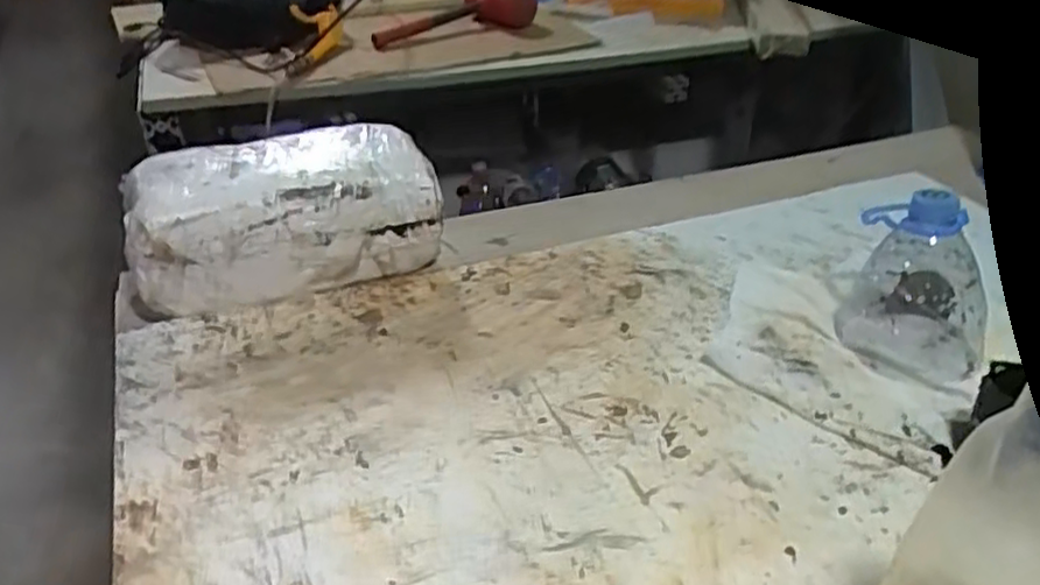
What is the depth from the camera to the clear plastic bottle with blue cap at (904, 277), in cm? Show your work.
Edges: (933, 188), (933, 384)
Actual span parallel to the image plane ~ 14.6 cm
Span in the image = 384 - 188 = 196 px
Focal length ~ 800 px
Depth = focal length * actual span / span in the image = 800 * 14.6 / 196 = 59.6 cm
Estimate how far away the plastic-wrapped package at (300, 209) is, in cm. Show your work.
Edges: (123, 244), (442, 194)
Actual span parallel to the image plane ~ 27.9 cm
Span in the image = sqrt((442 - 123)**2 + (244 - 194)**2) = 323 px
Depth = focal length * actual span / span in the image = 800 * 27.9 / 323 = 69.1 cm
